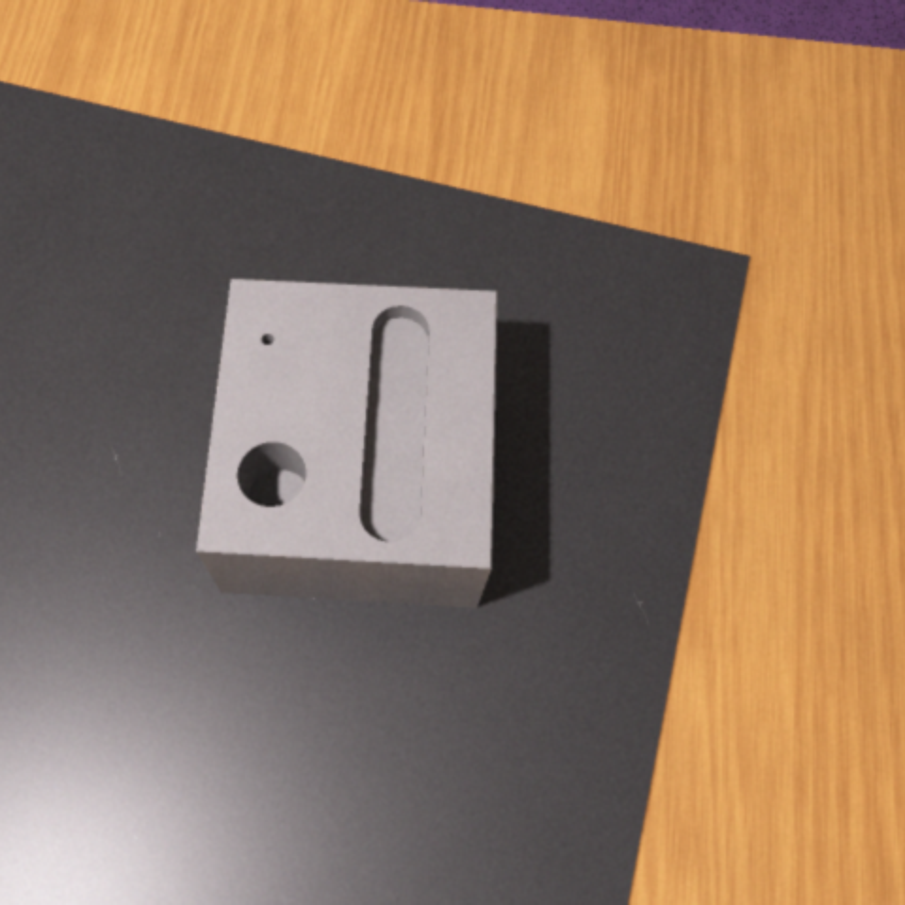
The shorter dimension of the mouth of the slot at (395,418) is 2.1 centimeters.
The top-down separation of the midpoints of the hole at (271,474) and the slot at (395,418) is 4.8 centimeters.
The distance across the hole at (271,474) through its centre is 2.4 centimeters.
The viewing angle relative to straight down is 22°.
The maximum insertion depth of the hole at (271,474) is 2.8 centimeters.
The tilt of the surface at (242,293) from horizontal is 0°.
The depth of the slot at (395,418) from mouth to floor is 0.9 centimeters.
